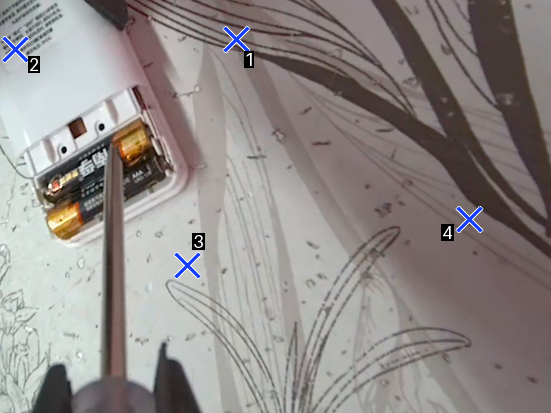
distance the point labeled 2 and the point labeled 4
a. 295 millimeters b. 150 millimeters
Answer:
b. 150 millimeters
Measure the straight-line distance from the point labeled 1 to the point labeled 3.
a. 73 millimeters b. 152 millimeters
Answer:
a. 73 millimeters
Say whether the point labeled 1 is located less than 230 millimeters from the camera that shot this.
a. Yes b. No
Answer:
a. Yes
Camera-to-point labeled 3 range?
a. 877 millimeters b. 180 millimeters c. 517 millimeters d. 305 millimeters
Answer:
b. 180 millimeters
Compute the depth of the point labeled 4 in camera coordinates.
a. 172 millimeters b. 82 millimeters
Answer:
a. 172 millimeters
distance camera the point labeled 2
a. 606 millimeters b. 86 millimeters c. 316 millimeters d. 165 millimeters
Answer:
d. 165 millimeters
